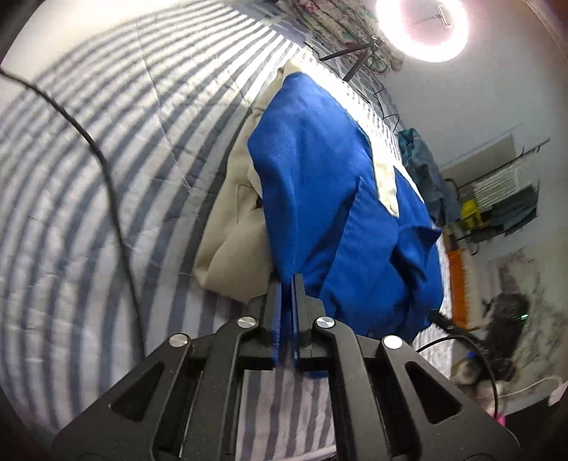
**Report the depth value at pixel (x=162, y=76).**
6.0 in

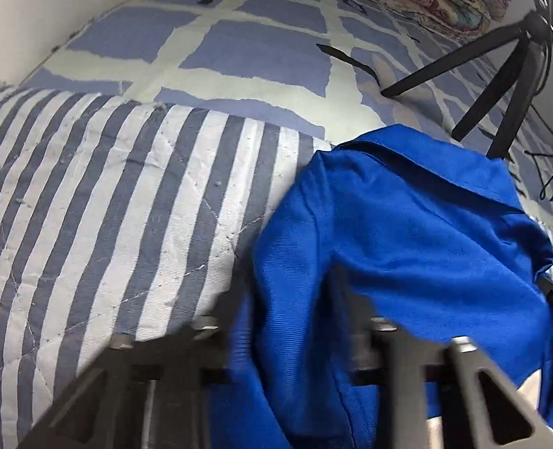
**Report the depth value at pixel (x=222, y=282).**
4.3 in

